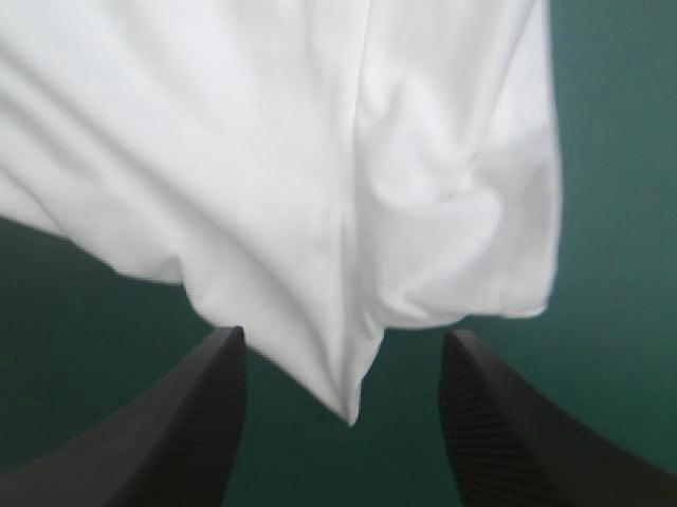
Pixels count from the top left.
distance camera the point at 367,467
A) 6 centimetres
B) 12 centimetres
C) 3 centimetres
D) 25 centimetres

D)

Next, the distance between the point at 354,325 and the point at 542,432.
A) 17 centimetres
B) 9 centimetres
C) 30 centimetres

A)

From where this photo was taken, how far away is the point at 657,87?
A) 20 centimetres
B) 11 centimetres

A)

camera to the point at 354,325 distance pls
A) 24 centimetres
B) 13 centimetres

A)

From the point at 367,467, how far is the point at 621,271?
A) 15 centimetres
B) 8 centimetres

A)

